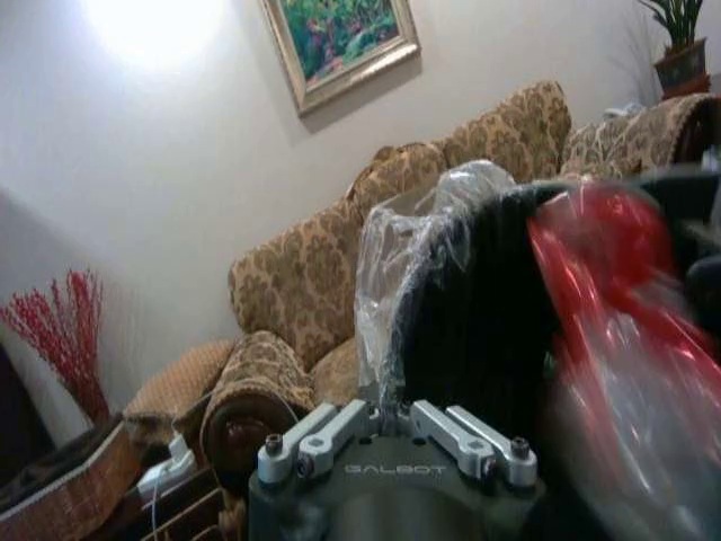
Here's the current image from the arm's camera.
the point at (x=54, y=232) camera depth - 192 cm
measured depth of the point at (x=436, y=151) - 203 cm
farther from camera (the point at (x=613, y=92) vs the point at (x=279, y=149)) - the point at (x=613, y=92)
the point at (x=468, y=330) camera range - 25 cm
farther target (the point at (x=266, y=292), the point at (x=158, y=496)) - the point at (x=266, y=292)
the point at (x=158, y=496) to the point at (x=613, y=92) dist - 315 cm
